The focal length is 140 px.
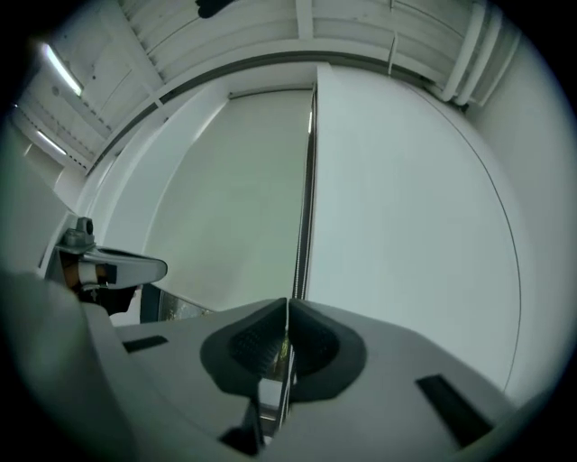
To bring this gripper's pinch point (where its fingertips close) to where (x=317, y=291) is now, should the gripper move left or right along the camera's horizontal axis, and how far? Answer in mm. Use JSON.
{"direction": "right", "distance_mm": 42}

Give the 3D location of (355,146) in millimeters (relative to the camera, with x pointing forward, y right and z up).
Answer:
(242, 137, 181)

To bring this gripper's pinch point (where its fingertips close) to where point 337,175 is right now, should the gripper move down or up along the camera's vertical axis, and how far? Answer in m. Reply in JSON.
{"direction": "up", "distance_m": 0.153}

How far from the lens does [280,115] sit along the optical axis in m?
0.64

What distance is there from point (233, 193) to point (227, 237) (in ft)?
0.58

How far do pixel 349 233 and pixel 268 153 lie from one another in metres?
0.53

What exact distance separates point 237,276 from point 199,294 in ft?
0.54

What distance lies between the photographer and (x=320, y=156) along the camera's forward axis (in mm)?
237

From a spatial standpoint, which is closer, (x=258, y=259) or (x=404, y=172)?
(x=404, y=172)

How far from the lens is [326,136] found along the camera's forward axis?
25.7cm

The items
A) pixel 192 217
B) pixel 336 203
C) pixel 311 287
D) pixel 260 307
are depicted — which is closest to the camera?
pixel 260 307

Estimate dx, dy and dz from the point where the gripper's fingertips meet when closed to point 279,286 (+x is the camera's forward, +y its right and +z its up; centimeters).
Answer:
(26.4, -2.6, -10.1)

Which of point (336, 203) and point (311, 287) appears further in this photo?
point (336, 203)

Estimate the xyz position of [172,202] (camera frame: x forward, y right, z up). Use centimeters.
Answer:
(51.6, -55.8, 14.1)

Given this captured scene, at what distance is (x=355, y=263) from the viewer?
17.4 cm

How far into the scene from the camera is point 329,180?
219 millimetres

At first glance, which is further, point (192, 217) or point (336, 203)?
point (192, 217)

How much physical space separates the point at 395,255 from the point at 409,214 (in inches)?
3.27

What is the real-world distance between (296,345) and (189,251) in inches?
20.21

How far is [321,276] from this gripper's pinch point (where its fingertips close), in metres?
0.08

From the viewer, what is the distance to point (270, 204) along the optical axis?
456mm

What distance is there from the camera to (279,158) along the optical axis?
1.725 ft

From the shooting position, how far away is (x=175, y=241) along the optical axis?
454 millimetres

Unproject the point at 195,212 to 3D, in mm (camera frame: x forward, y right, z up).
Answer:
(482, -387, 81)

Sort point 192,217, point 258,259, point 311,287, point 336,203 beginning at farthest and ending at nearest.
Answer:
point 192,217 > point 258,259 > point 336,203 > point 311,287

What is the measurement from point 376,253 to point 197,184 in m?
0.70

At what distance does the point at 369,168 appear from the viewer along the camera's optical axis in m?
0.22
